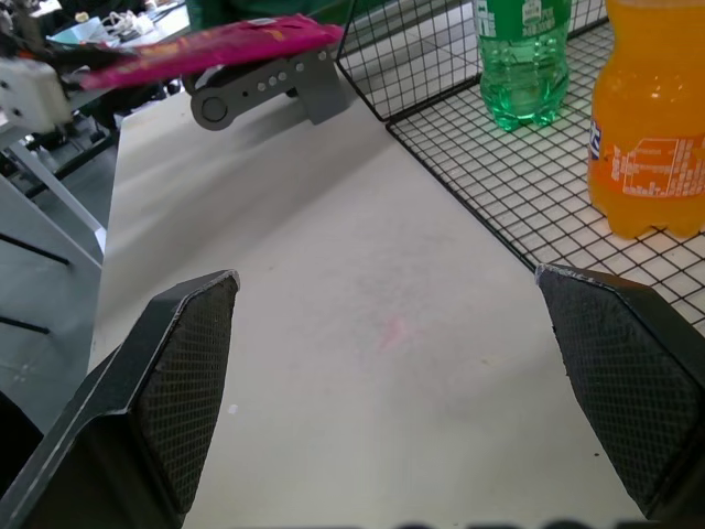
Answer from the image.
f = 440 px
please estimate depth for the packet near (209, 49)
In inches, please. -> Somewhere near 13.7 inches.
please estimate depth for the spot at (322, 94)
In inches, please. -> Somewhere near 16.3 inches.
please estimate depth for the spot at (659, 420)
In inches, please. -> Somewhere near 2.5 inches.
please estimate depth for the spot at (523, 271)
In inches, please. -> Somewhere near 9.3 inches.
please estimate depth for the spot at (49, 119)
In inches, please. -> Somewhere near 12.1 inches.
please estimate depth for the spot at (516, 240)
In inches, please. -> Somewhere near 10.0 inches.
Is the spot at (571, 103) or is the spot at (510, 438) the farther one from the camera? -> The spot at (571, 103) is further.
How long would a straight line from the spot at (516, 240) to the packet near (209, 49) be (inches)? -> 11.0 inches or so.
